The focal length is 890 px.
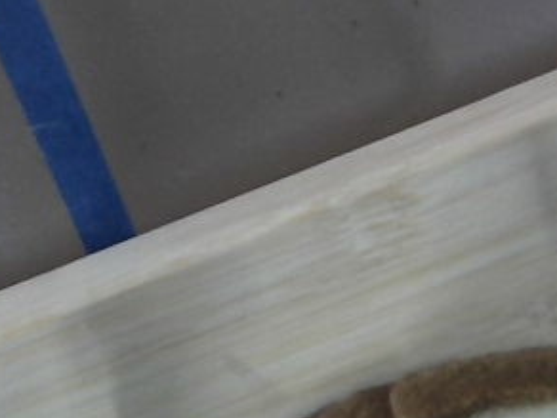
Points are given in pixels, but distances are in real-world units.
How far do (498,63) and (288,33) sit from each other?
0.041 meters

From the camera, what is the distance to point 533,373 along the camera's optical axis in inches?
6.60

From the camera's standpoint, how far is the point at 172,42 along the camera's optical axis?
153 millimetres

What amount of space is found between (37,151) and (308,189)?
0.049 metres

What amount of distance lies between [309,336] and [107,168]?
0.157ft

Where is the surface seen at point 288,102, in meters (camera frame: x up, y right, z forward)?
(0.019, 0.002, 0.162)

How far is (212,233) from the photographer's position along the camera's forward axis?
0.508 ft

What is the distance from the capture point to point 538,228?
16.7 centimetres

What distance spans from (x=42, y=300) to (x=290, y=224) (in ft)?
0.149

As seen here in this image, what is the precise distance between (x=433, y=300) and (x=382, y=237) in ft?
0.056

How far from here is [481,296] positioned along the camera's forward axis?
0.169 meters

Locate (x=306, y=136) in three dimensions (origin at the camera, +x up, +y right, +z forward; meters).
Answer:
(0.013, 0.005, 0.165)

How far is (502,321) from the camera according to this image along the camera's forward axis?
0.172 m

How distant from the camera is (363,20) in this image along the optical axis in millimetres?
160

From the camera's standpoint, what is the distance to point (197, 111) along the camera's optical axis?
15.9 centimetres

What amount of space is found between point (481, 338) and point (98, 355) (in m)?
0.072

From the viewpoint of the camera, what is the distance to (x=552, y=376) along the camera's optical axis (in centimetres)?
16.7

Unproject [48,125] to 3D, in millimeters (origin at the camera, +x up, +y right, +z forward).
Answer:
(15, -40, 153)
